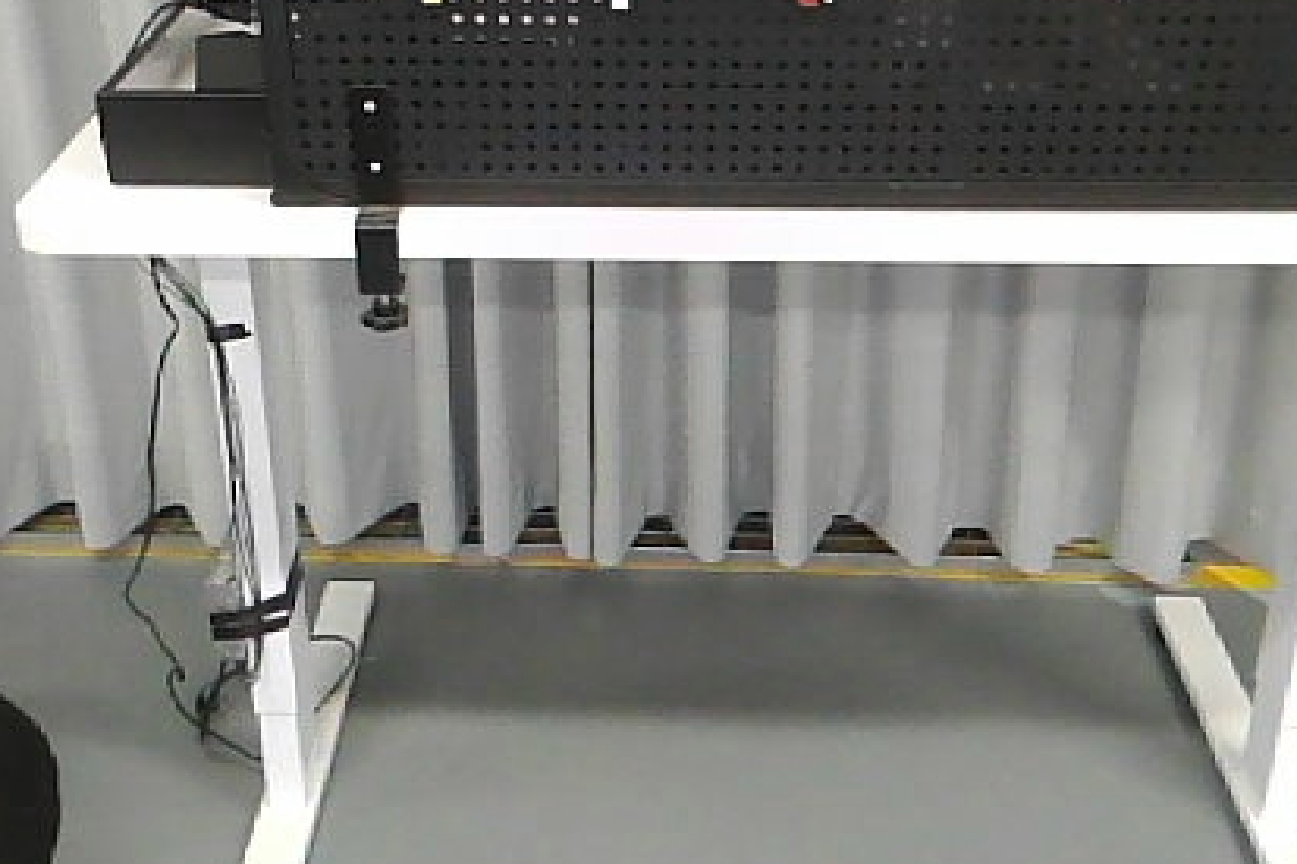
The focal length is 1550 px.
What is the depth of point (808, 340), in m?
1.89
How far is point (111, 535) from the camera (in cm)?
208.8
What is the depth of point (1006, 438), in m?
1.99
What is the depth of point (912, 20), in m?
1.03
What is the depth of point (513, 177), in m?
1.10
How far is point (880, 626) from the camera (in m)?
1.98
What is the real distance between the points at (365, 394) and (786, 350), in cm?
55.3
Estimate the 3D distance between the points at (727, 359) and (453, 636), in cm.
49.9
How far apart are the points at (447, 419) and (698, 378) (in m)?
0.33
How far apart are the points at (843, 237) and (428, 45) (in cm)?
31.6
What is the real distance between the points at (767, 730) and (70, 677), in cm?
87.8
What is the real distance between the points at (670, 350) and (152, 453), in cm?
71.8
